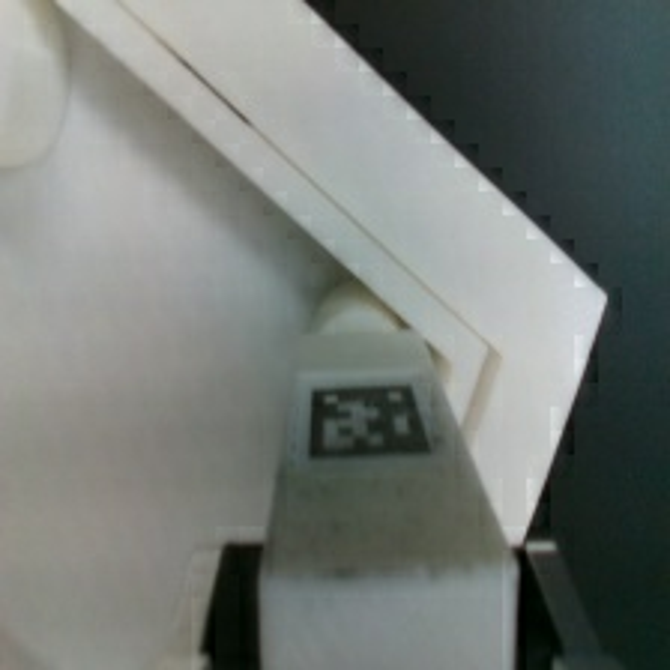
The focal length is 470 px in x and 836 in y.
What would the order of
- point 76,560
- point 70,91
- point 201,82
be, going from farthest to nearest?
point 76,560
point 70,91
point 201,82

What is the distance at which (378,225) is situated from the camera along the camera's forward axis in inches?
4.65

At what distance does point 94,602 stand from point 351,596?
0.456 feet

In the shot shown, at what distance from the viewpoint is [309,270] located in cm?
14.8

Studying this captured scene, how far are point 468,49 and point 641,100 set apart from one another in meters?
0.053

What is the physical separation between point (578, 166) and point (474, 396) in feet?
0.188

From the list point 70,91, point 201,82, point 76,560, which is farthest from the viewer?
point 76,560

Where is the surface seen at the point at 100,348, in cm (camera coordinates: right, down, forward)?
(-7.7, 0.3, 15.2)

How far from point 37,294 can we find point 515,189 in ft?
0.494

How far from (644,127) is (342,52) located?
96 mm

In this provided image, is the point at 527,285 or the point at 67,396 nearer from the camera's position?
the point at 527,285

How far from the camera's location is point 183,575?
0.162 meters

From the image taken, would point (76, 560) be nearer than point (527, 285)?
No

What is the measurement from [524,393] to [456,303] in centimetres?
2.3

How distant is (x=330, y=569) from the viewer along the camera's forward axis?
60mm

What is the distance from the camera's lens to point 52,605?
16.4 centimetres

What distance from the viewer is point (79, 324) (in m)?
0.151

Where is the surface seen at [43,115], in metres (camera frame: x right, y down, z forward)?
(-0.084, -0.034, 0.134)

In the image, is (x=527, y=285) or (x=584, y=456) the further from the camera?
(x=584, y=456)

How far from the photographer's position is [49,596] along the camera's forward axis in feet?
0.536

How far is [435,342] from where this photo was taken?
122 millimetres

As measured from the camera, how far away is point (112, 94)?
5.57 inches

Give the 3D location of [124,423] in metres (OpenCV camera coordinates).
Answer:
(-0.071, 0.017, 0.155)
